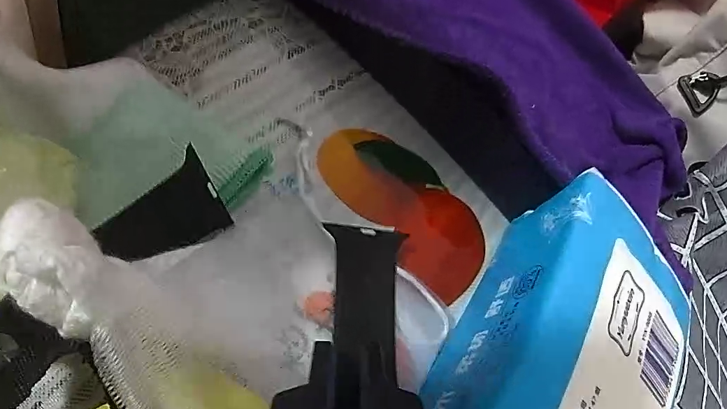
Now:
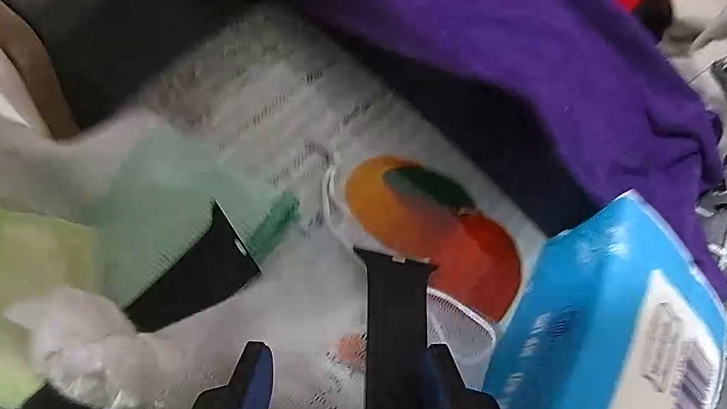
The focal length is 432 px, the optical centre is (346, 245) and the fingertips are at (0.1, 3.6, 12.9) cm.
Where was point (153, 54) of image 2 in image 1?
[147, 11]
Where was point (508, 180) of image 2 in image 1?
[474, 162]
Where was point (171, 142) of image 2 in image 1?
[155, 91]
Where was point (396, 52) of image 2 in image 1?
[374, 30]
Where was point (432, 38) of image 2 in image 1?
[410, 24]
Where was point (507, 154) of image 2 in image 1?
[474, 137]
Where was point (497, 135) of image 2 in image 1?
[466, 114]
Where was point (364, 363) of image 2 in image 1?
[331, 321]
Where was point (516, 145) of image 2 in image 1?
[483, 128]
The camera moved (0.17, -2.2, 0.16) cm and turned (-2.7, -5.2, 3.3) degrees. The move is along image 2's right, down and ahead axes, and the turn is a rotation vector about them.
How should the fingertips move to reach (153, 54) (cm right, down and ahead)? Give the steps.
In image 1: (147, 11)
Lens distortion: too large to triangulate
Depth by eye ~ 13.7 cm
Right of the camera ~ -7.2 cm
Down from the camera ~ -7.0 cm
From the fingertips = (right, down, depth) - fingertips = (-7.2, -7.0, 13.7) - (0.1, 3.6, 12.9) = (-7.3, -10.6, 0.8) cm
Between the fingers? no
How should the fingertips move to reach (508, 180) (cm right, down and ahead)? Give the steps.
In image 1: (474, 162)
Lens distortion: small
Corrected for the turn = (474, 162) rotated by (2.7, 5.2, -3.3) degrees = (514, 129)
Shift in y = 129 - 180 = -51 px
Pixels from centre = 129 - 245 = -116 px
Depth = (focal length * move down - pixels from centre * move ahead) / shift = (432 * (-2.2) - (-116) * 0.16) / (-51) = (-950.4 - (-18.56)) / (-51) = -931.84 / (-51) = 18.3 cm
Right of the camera ~ 7.3 cm
Down from the camera ~ -2.9 cm
From the fingertips = (right, down, depth) - fingertips = (7.3, -2.9, 18.3) - (0.1, 3.6, 12.9) = (7.2, -6.5, 5.4) cm
Between the fingers? no
